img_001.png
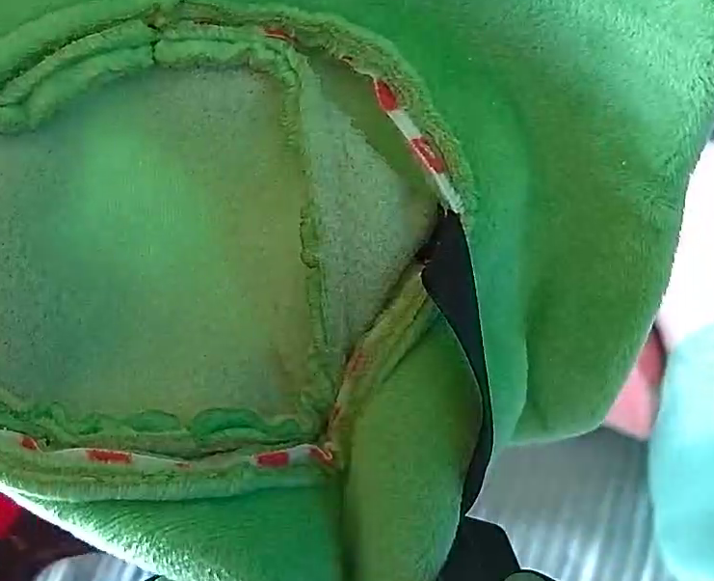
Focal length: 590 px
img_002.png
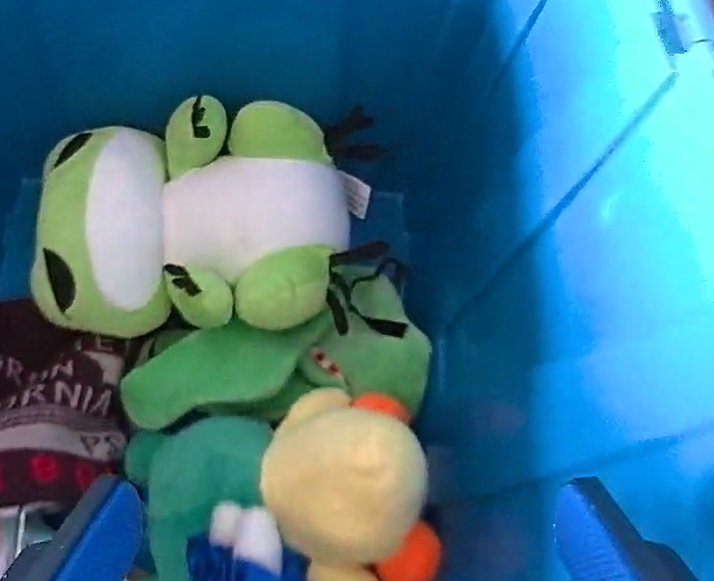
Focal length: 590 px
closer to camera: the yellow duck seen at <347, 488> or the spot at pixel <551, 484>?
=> spot at pixel <551, 484>
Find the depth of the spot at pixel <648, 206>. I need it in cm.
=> 16.5
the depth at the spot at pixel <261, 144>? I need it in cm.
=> 32.9
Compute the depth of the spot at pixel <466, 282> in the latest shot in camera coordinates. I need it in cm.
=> 29.7
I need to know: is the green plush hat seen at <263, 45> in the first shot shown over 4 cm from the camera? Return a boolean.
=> true
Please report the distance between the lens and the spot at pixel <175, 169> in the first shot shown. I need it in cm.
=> 7.7
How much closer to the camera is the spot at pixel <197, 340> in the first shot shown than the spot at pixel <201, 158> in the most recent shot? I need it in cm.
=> 24.7
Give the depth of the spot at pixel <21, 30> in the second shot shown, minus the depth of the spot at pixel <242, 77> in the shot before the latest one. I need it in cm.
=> 20.7
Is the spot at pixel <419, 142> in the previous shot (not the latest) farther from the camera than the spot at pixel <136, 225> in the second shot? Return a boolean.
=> false
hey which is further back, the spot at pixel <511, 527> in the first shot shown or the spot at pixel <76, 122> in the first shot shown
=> spot at pixel <511, 527> in the first shot shown
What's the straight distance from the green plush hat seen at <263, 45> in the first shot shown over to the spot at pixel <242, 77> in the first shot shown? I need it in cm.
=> 0.5
